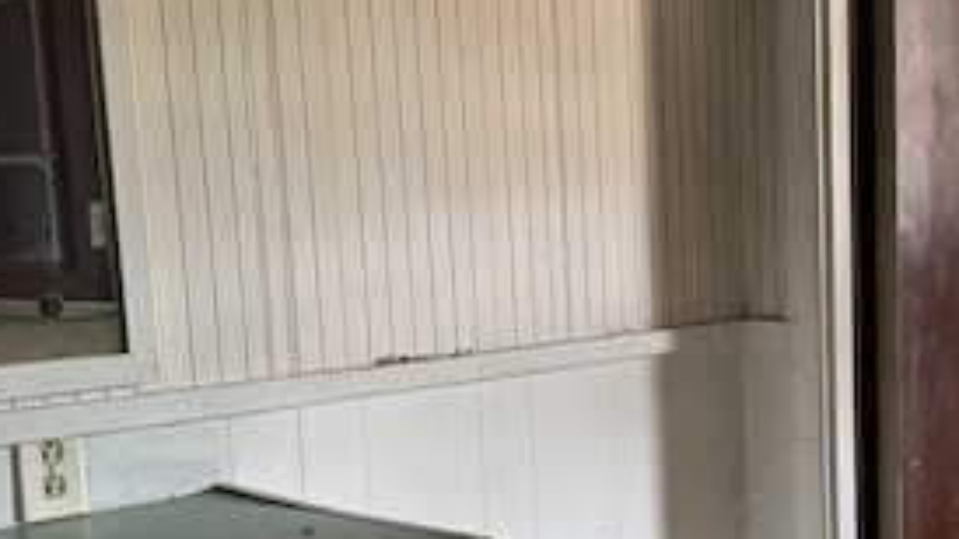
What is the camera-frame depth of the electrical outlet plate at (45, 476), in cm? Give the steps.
Edge pixels: (48, 438), (48, 521)
True size across the line of sight ≈ 9.5 cm
Apparent size = 521 - 438 = 83 px
Focal length ≈ 1530 px
Depth = focal length * true size / apparent size = 1530 * 9.5 / 83 = 175.1 cm
